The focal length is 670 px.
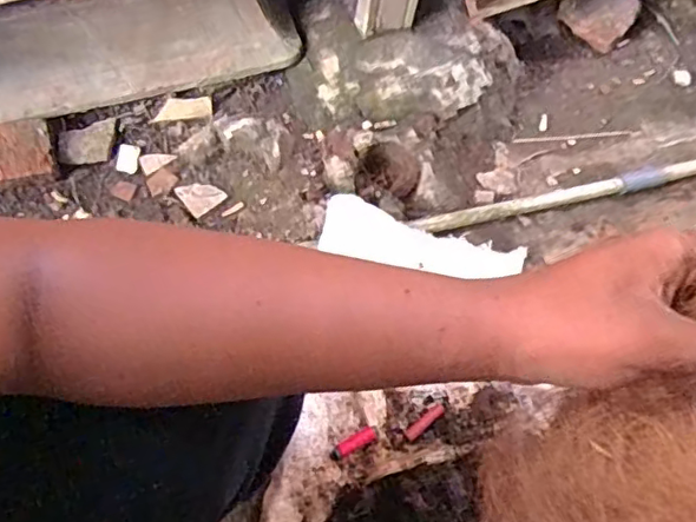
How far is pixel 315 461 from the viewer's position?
759mm

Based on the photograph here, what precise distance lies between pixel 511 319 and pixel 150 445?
0.26m

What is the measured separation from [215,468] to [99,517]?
0.08 meters

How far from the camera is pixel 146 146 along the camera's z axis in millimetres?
911

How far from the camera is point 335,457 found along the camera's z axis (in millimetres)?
766

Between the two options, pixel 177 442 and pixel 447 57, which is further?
pixel 447 57

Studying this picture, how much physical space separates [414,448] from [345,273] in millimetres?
510

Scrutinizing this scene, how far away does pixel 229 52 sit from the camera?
0.90 meters

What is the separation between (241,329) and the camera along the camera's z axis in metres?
0.33

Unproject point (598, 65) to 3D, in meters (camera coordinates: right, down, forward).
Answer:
(0.399, -0.314, 1.087)

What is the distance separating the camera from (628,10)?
110.1 centimetres

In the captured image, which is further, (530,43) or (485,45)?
(530,43)

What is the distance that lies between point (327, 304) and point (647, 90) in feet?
3.05

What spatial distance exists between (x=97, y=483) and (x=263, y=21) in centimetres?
65.2

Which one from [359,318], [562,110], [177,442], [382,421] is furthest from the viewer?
[562,110]

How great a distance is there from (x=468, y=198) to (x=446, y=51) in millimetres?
205

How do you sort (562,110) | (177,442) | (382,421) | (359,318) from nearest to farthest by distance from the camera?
(359,318) → (177,442) → (382,421) → (562,110)

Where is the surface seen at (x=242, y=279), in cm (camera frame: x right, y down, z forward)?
(-5.4, 0.9, 33.6)

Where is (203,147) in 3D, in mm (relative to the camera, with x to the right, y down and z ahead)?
(-199, -155, 902)

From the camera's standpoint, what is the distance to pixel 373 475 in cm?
76.4

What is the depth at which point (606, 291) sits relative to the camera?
0.30m

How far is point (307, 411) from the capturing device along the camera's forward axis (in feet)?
2.58

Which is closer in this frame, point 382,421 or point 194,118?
point 382,421
